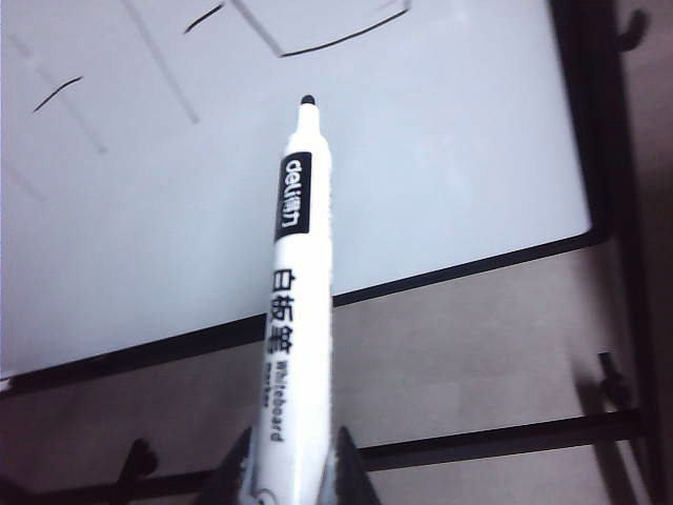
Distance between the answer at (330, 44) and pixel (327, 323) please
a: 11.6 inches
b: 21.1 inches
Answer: a
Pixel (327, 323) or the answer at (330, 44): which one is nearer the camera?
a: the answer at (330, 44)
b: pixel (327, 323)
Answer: b
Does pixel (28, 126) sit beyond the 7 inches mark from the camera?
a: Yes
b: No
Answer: a
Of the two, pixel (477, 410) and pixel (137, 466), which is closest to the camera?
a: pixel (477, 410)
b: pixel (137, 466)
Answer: a
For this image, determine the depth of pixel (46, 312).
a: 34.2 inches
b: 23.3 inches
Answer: b
